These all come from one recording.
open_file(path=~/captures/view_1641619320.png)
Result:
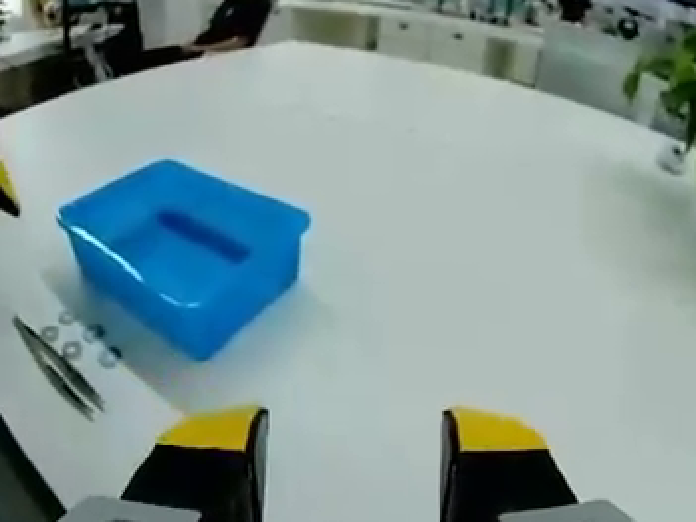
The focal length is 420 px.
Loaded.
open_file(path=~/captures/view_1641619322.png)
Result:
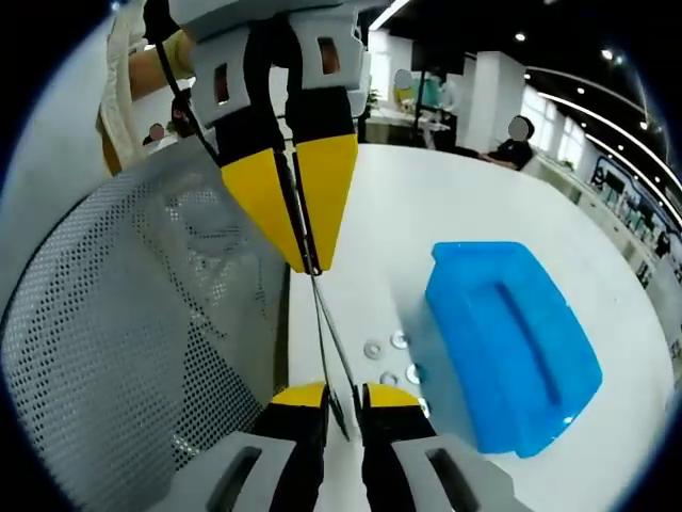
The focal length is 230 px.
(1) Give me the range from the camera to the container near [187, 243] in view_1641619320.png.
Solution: 32.8 centimetres, roughly.
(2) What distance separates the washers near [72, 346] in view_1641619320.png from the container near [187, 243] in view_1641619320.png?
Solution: Close to 13.1 centimetres.
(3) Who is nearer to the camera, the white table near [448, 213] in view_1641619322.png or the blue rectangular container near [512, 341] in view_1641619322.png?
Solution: The blue rectangular container, by the look of it.
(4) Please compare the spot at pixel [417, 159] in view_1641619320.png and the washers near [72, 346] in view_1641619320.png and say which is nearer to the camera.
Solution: Going with the washers near [72, 346] in view_1641619320.png.
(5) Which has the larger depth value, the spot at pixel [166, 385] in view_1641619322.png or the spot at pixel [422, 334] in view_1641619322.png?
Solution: The spot at pixel [422, 334] in view_1641619322.png is further.
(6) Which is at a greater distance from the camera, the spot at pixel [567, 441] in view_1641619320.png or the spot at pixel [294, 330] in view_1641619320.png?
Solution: The spot at pixel [294, 330] in view_1641619320.png.
